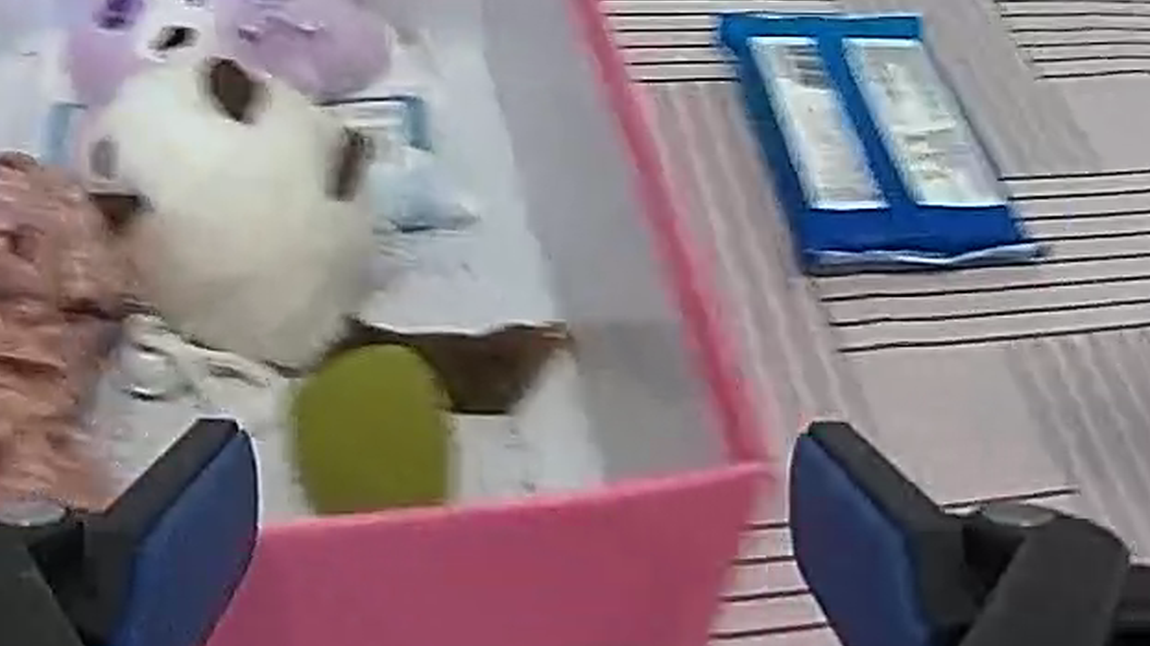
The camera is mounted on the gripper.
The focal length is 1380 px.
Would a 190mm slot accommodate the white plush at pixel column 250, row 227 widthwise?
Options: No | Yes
Yes
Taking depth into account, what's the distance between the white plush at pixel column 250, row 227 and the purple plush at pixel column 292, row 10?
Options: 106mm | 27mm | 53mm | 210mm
106mm
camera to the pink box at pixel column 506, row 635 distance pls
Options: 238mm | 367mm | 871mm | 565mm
238mm
